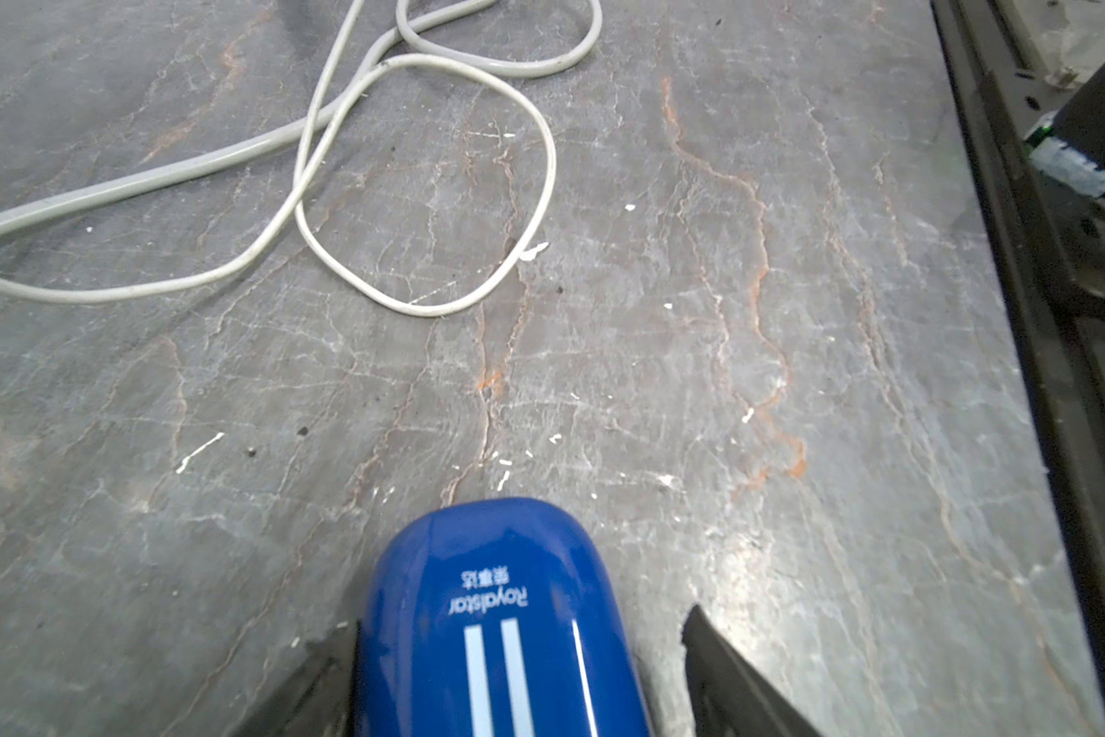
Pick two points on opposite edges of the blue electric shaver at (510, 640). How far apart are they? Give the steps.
Actual size ≈ 5.4 cm
Opposite edges: (356, 640), (625, 640)
Size in the image = 625 − 356 = 269 px
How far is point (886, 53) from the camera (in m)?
0.299
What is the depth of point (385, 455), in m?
0.134
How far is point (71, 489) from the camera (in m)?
0.125
